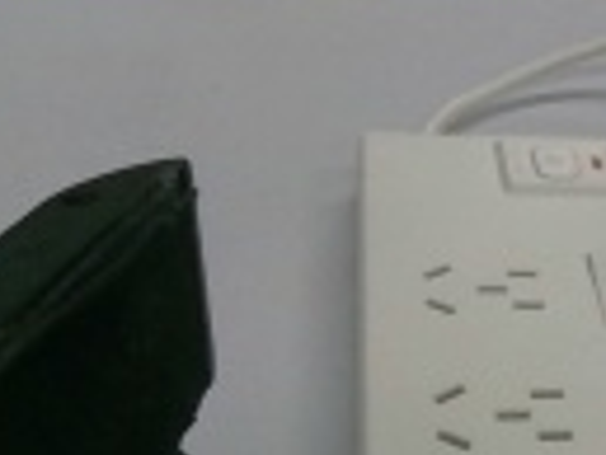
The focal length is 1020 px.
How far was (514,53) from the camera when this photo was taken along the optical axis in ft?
1.40

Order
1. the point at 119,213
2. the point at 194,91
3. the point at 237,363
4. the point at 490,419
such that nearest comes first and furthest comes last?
the point at 119,213, the point at 490,419, the point at 237,363, the point at 194,91

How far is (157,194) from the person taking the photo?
0.09 metres

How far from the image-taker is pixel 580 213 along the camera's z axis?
29.7 cm

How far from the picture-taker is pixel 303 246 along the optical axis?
324mm

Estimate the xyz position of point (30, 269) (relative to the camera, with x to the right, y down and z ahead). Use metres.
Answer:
(-0.019, 0.003, 0.080)

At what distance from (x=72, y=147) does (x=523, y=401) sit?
0.19 metres

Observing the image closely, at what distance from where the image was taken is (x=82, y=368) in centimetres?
8.0

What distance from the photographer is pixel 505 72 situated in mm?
412

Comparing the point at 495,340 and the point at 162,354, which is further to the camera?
the point at 495,340

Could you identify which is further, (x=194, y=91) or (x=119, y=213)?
(x=194, y=91)

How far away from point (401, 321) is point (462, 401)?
3.0cm

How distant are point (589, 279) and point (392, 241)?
5.6 cm

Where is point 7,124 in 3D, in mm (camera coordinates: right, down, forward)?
(-97, -36, 377)

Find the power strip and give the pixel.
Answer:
(547, 419)

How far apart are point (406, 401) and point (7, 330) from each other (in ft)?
0.58

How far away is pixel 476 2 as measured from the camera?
1.528 ft

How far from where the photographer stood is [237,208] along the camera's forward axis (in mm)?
339
